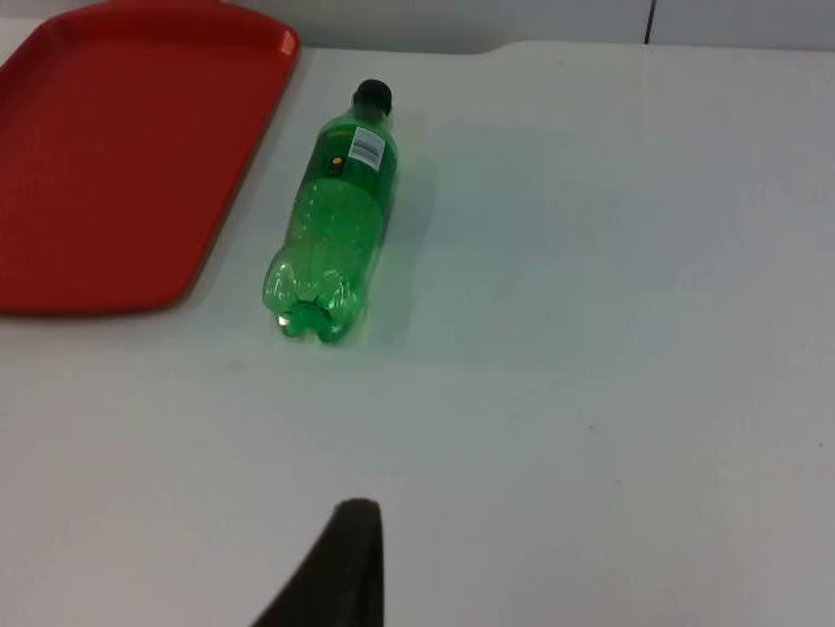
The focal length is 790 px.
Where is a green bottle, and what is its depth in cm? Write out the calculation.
Position in the image: (317, 274)
Endpoints: (296, 198), (385, 221)
Size in pixels = sqrt((385 - 296)**2 + (221 - 198)**2) = 92 px
Real size ~ 6.1 cm
Distance from the camera = focal length * real size / size in pixels = 790 * 6.1 / 92 = 52.4 cm
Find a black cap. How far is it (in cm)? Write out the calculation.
Position in the image: (372, 92)
Endpoints: (358, 89), (390, 100)
Size in pixels = sqrt((390 - 358)**2 + (100 - 89)**2) = 34 px
Real size ~ 2.6 cm
Distance from the camera = focal length * real size / size in pixels = 790 * 2.6 / 34 = 60.4 cm
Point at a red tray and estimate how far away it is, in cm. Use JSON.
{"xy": [137, 103], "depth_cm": 68.5}
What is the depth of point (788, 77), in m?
0.68
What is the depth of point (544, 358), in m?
0.49
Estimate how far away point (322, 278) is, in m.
0.48
